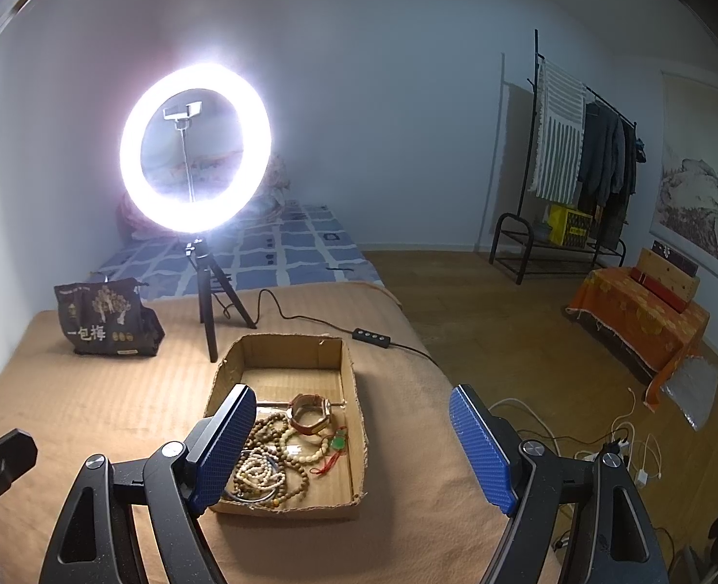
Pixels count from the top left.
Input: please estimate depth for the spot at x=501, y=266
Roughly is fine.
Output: 189 cm
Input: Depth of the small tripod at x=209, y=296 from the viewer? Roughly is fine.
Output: 46 cm
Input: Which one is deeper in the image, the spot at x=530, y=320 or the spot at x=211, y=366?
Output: the spot at x=530, y=320
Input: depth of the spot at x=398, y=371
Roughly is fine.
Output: 48 cm
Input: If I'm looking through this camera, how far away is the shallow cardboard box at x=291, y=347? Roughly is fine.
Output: 44 cm
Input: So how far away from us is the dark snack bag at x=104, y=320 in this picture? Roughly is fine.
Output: 40 cm
